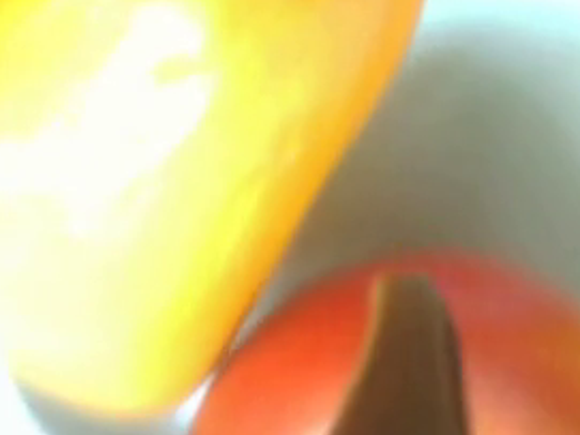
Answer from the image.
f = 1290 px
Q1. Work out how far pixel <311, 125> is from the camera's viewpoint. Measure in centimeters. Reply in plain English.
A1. Estimated at 18.0 centimeters.

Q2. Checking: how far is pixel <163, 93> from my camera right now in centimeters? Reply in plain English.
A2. It's 17.0 centimeters away.

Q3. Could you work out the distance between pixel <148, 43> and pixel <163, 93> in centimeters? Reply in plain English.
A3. My estimate is 0.7 centimeters.

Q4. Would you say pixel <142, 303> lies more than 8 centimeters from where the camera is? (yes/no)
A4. Yes.

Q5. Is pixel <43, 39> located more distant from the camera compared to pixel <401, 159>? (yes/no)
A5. No.

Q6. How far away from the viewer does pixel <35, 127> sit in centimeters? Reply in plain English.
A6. 17.2 centimeters, roughly.

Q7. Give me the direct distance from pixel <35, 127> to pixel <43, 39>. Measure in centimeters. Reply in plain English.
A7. I'd say 1.2 centimeters.

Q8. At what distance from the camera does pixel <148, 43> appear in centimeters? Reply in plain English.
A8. Close to 16.7 centimeters.

